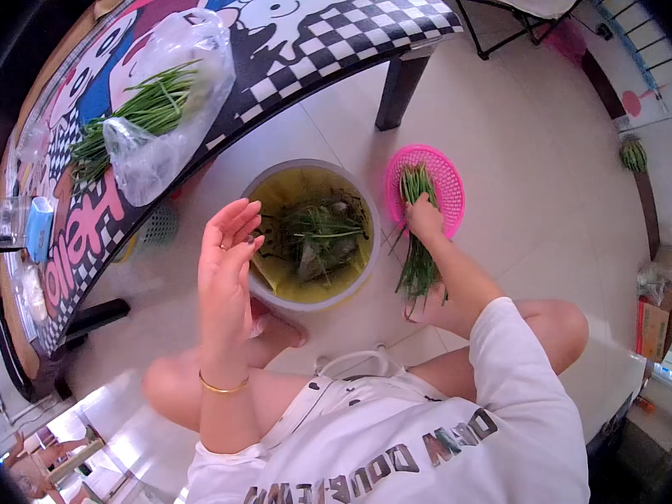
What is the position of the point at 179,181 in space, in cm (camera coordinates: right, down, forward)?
(-22.1, -10.1, 30.9)

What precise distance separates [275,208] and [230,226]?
270mm

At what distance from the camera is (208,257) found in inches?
9.12

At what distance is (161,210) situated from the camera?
0.619 m

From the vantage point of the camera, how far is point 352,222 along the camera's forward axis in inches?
22.03

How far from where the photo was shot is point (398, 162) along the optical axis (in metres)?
0.653

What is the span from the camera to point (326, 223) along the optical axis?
541 mm

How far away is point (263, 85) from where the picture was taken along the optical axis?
260 millimetres

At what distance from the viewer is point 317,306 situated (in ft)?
1.440

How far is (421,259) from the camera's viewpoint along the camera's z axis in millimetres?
604

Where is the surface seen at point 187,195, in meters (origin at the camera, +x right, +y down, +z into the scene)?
(-0.479, -0.186, 0.722)

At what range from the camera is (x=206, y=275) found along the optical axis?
0.221 metres

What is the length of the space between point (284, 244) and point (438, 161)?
1.524 ft

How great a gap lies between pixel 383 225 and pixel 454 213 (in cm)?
19.9

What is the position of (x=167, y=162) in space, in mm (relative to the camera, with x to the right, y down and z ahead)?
(-197, -105, 242)
